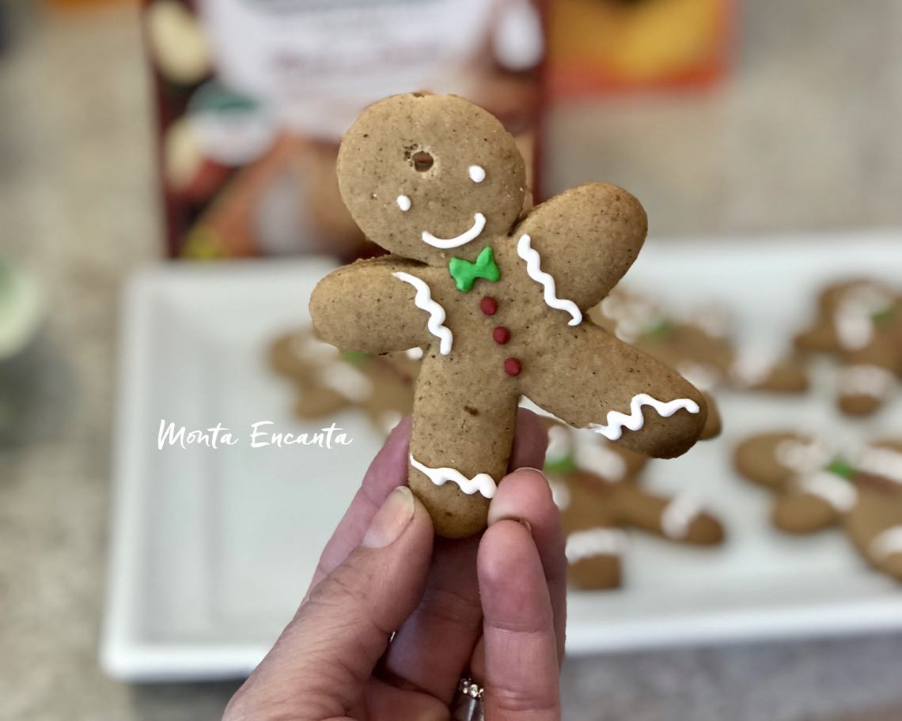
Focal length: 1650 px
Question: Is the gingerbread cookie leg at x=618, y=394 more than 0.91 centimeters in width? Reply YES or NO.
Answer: YES

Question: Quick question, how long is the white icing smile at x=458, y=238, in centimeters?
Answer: Measured end to end, the white icing smile at x=458, y=238 is approximately 1.3 centimeters.

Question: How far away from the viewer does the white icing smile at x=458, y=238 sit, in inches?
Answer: The distance between the lens and the white icing smile at x=458, y=238 is 14.1 inches.

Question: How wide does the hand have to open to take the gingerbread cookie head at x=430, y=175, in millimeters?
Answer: The physical width of the gingerbread cookie head at x=430, y=175 comes out to 40 millimeters.

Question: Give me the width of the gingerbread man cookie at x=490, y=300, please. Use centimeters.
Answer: In reality, the gingerbread man cookie at x=490, y=300 is 7.2 centimeters wide.

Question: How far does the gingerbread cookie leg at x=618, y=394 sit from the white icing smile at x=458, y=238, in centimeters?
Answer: The straight-line distance between the white icing smile at x=458, y=238 and the gingerbread cookie leg at x=618, y=394 is 4.9 centimeters.

